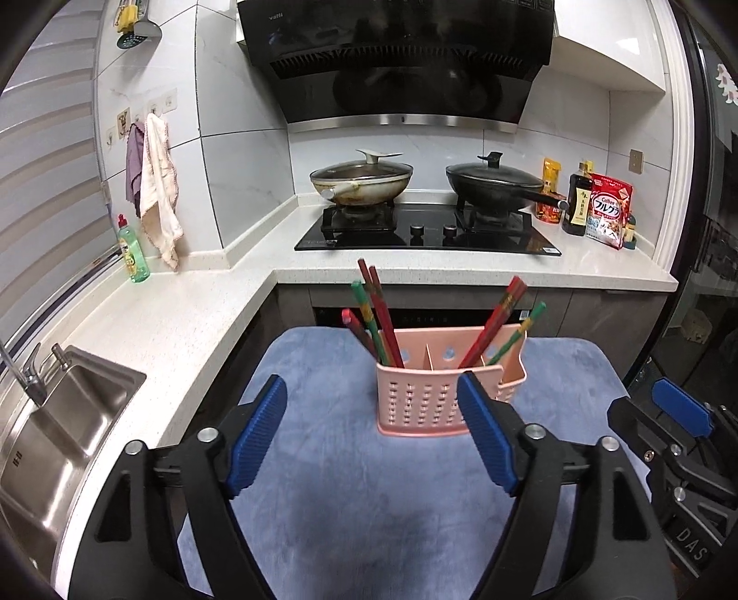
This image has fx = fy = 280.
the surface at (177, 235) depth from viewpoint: 58 centimetres
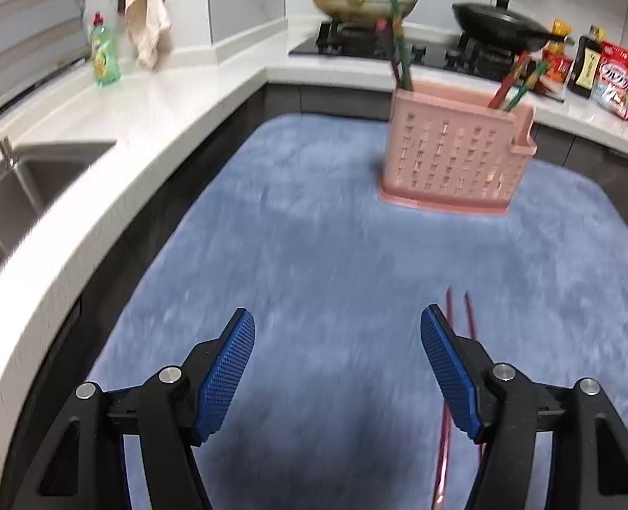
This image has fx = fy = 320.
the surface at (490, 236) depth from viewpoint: 34 centimetres
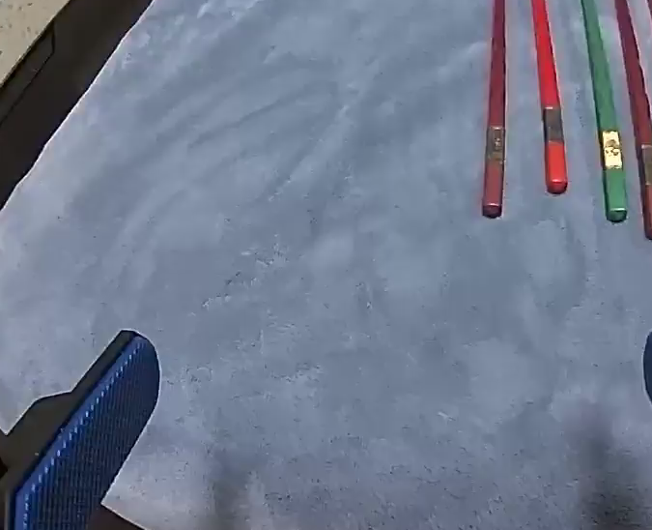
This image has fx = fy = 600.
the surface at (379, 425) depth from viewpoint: 18 centimetres
